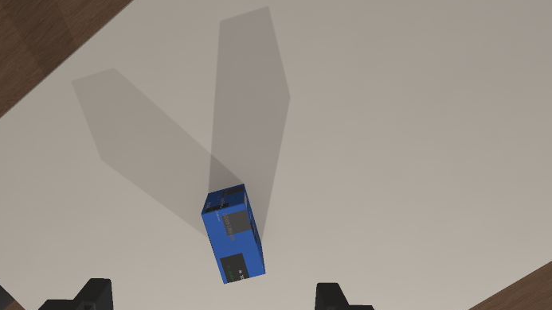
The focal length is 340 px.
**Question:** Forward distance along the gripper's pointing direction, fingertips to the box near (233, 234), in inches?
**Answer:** Around 7.0 inches.

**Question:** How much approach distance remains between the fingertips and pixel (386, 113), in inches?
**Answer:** Around 10.0 inches.

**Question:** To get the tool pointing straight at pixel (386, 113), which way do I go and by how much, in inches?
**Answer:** Right: 6.9 inches and up: 2.7 inches.

